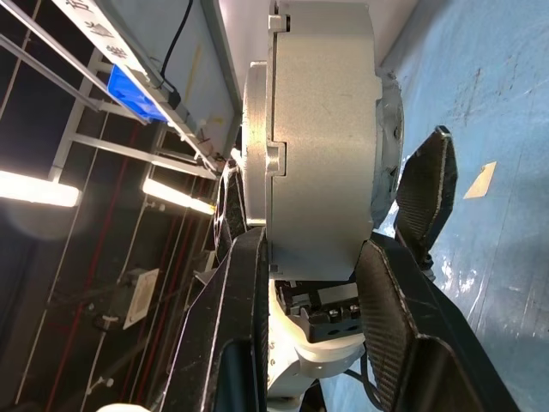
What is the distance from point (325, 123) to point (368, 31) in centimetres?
2.9

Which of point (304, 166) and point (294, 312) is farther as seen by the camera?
point (294, 312)

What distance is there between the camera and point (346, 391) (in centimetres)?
42.9

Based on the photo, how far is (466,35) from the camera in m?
0.386

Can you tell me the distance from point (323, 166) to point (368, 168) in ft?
0.035

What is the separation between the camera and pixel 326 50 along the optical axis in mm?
83

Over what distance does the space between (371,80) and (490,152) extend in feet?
0.768

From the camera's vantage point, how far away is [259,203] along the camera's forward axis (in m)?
0.093

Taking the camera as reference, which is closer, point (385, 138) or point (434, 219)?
point (385, 138)

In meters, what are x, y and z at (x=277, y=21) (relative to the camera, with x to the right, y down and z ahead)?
(0.002, -0.047, 0.085)

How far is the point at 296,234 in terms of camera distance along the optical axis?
8.7 centimetres

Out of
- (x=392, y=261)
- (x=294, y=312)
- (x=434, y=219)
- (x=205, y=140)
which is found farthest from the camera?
(x=205, y=140)

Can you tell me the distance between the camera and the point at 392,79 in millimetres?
94

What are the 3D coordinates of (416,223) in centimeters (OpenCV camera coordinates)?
(5.9, 0.7, 13.7)

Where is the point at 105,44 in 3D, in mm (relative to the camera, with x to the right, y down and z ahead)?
(-235, -231, 473)

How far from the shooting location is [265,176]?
3.19 inches

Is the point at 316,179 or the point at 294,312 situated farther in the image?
the point at 294,312

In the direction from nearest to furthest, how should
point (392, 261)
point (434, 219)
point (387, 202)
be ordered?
point (392, 261), point (387, 202), point (434, 219)

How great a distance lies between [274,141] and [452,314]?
52 mm

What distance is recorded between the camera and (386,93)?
0.301 feet

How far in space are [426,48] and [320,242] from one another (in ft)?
1.829

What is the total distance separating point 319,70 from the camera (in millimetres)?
82

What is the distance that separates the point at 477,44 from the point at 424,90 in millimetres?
125
